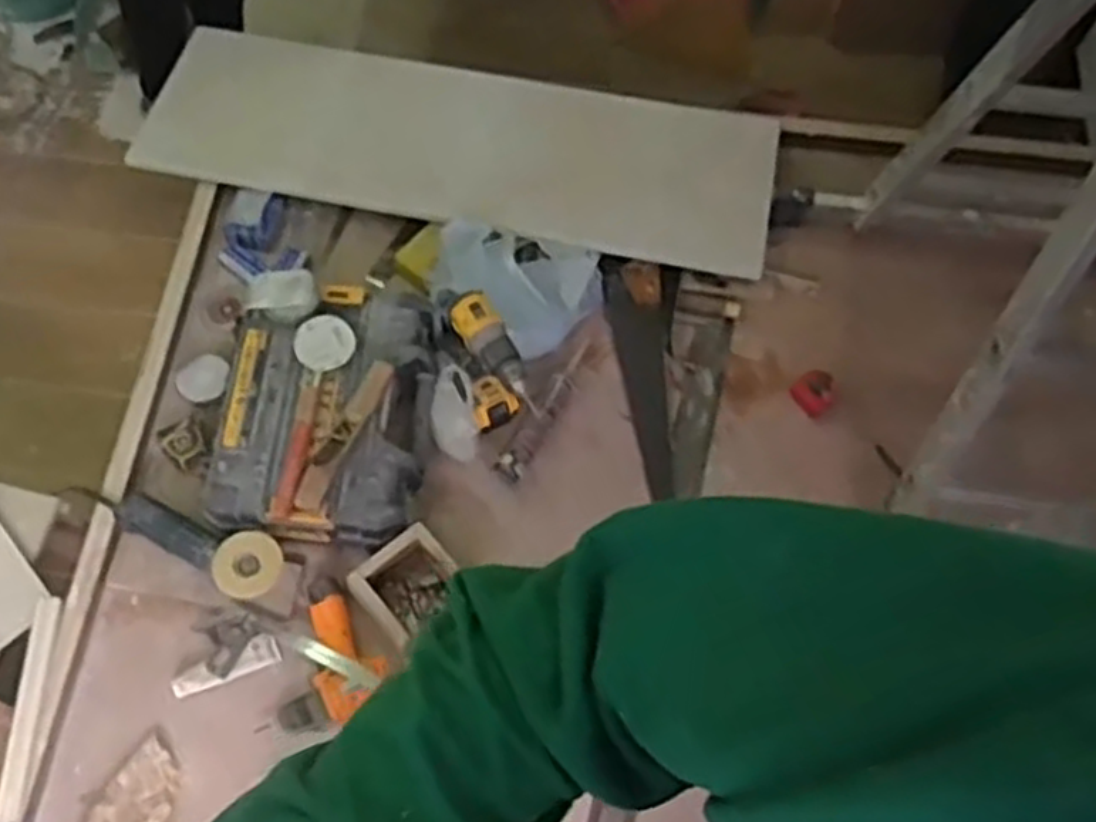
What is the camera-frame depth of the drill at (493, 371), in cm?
153.2
